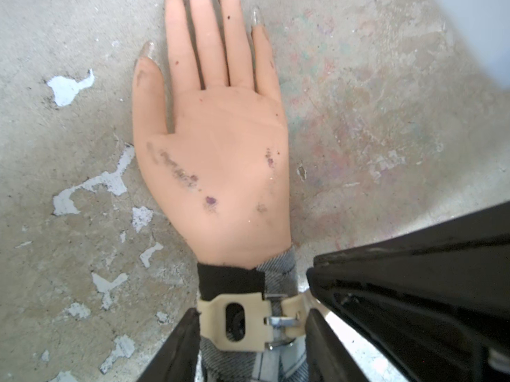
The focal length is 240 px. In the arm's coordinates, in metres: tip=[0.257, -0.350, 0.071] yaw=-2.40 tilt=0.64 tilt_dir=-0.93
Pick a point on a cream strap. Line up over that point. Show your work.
Cream strap: at (262, 322)
Where the gripper would land: (253, 320)
Gap right in the image ~ 0.003 m
Gap up in the image ~ -0.001 m
Image right, in the arm's axes = (cos(yaw), sin(yaw)) = (cos(-2.40), sin(-2.40)) = (-0.737, -0.675)
Image up, in the arm's axes = (-sin(yaw), cos(yaw)) = (0.675, -0.737)
Move = gap right * image right + gap up * image up = 0.003 * (-0.737, -0.675) + (-0.001) * (0.675, -0.737) = (-0.003, -0.001) m
Target = tip + move = (0.257, -0.350) + (-0.003, -0.001) = (0.254, -0.351) m
Length of the move = sqrt((-0.003)**2 + (-0.001)**2) = 0.003 m
Already lined up (within 0.02 m)? 0.003 < 0.02, so yes
